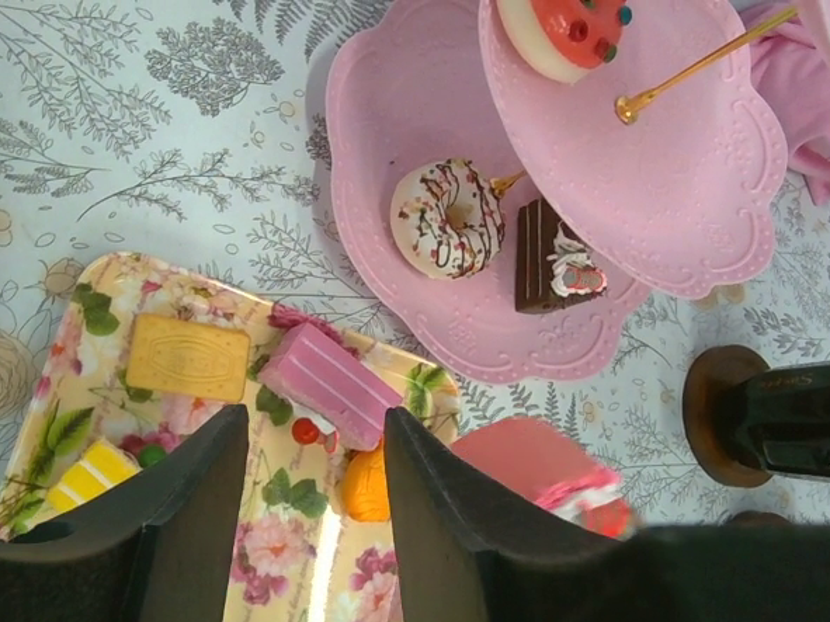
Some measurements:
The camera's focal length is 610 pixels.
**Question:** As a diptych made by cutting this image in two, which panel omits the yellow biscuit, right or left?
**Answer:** right

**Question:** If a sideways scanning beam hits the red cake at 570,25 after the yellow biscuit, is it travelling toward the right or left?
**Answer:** right

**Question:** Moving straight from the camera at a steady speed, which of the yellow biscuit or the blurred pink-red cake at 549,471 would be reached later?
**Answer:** the yellow biscuit

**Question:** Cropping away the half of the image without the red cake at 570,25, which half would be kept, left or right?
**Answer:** right

